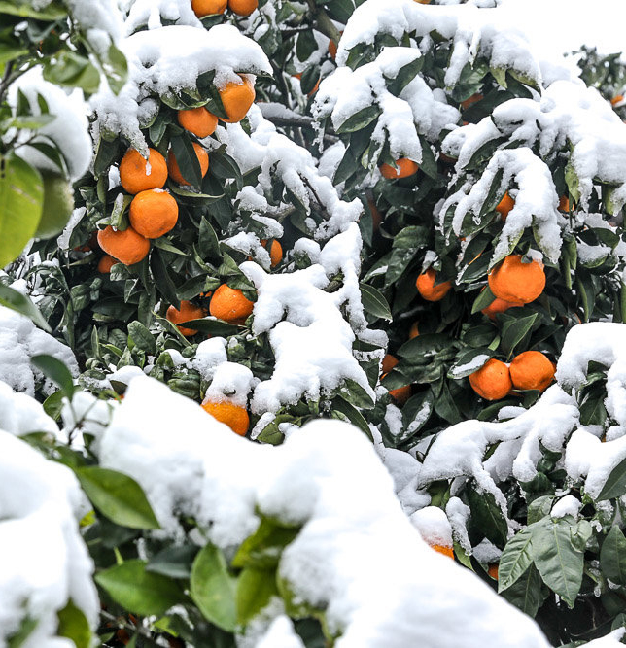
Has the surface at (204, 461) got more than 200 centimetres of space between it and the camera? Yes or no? no
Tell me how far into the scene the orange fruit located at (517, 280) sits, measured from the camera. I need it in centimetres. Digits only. 140.1
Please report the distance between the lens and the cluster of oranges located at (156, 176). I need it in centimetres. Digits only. 134.1
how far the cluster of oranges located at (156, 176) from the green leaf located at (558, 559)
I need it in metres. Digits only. 0.623
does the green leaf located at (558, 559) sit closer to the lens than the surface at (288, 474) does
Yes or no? no
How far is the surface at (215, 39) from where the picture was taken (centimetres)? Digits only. 134.7
